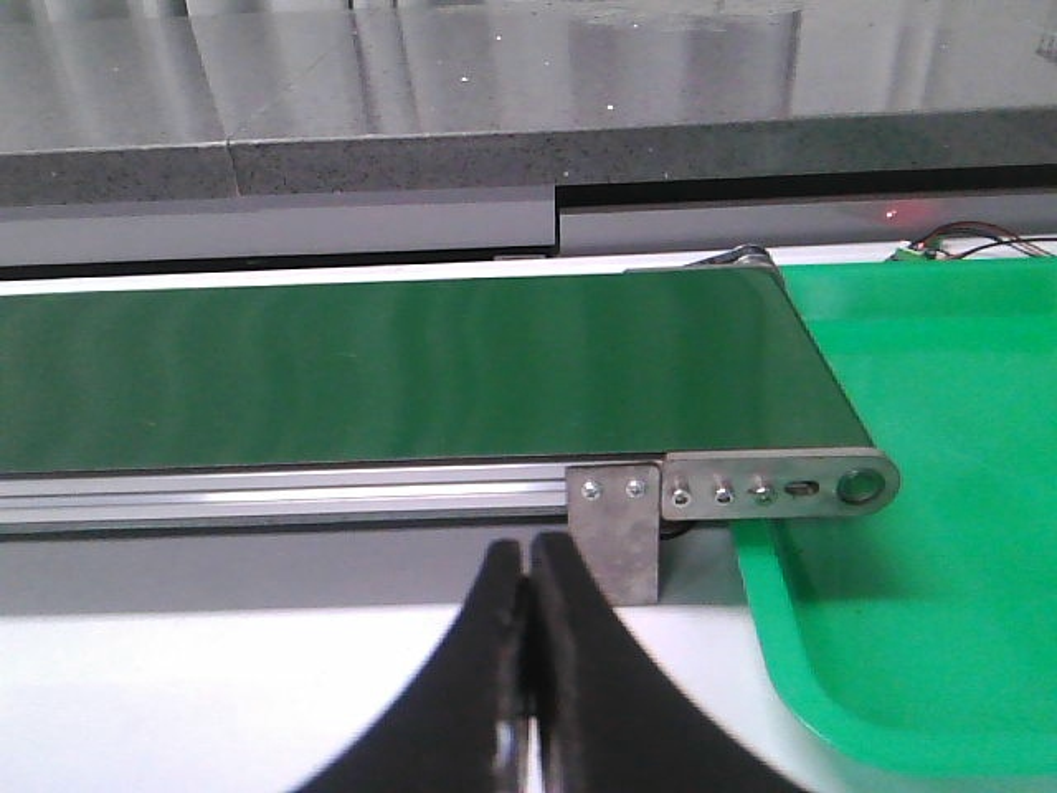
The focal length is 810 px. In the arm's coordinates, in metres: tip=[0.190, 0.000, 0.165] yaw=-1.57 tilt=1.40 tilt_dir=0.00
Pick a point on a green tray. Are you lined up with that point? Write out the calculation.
Green tray: pixel (909, 618)
Where the gripper would land if lowered vertically: below the picture
Error right in the picture ≈ 0.134 m
Error up in the picture ≈ 0.132 m
Picture right, in the arm's axes = (cos(yaw), sin(yaw)) = (cos(-1.57), sin(-1.57)) = (0.001, -1.000)
Picture up, in the arm's axes = (-sin(yaw), cos(yaw)) = (1.000, 0.001)
Move = error right × picture right + error up × picture up = 0.134 × (0.001, -1.000) + 0.132 × (1.000, 0.001) = (0.132, -0.134) m
New position = tip + move = (0.190, 0.000) + (0.132, -0.134) = (0.322, -0.134) m
Distance to move = √(0.132² + (-0.134)²) = 0.188 m
Lined up (within 0.02 m)? 0.188 ≥ 0.02, so no
